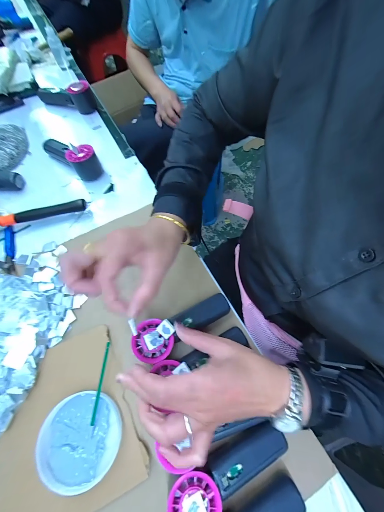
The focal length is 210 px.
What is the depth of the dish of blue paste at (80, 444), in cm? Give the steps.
Endpoints: (79, 392), (79, 494)
Physical span ~ 13.5 cm
Apparent span = 494 - 392 = 102 px
Distance = focal length * physical span / apparent span = 210 * 13.5 / 102 = 27.8 cm
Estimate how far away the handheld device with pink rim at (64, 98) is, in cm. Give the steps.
Endpoints: (44, 103), (93, 93)
Physical span ~ 13.6 cm
Apparent span = sqrt((93 - 44)**2 + (103 - 93)**2) = 50 px
Distance = focal length * physical span / apparent span = 210 * 13.6 / 50 = 57.1 cm
